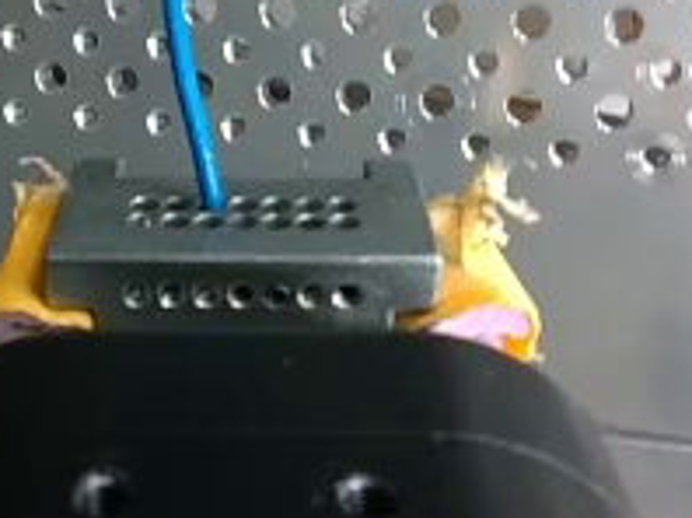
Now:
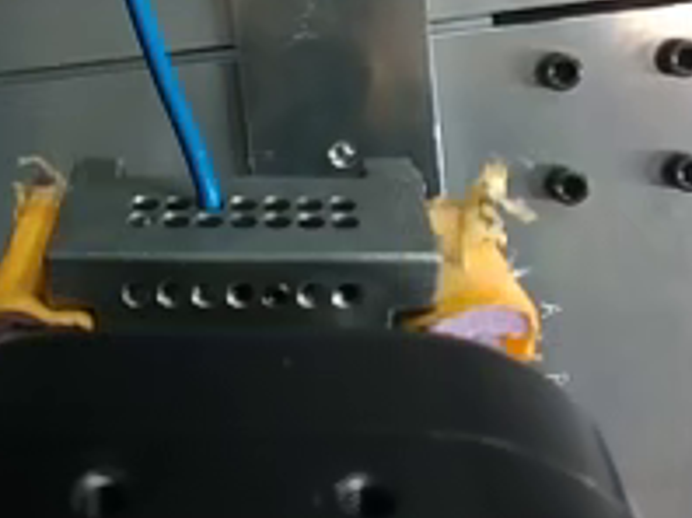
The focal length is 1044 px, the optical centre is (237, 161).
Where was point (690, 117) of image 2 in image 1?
out of view
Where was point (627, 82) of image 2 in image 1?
out of view
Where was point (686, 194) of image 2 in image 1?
out of view
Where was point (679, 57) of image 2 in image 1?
out of view
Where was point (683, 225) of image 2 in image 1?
out of view
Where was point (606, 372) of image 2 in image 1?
out of view
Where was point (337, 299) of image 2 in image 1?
moved
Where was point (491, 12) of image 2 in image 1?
out of view
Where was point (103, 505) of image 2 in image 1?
on the gripper
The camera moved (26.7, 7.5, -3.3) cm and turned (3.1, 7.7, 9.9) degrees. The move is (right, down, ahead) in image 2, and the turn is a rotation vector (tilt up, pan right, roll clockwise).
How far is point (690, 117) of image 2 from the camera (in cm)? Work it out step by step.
In image 1: out of view, so can't triangulate
Depth by eye: about 27.3 cm
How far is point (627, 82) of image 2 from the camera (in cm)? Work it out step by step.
In image 1: out of view, so can't triangulate
Depth by eye: about 27.3 cm
